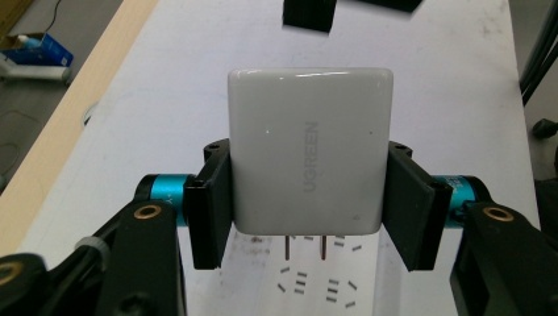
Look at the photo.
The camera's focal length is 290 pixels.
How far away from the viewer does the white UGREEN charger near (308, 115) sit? 8.1 centimeters
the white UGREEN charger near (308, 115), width 4.7 centimeters
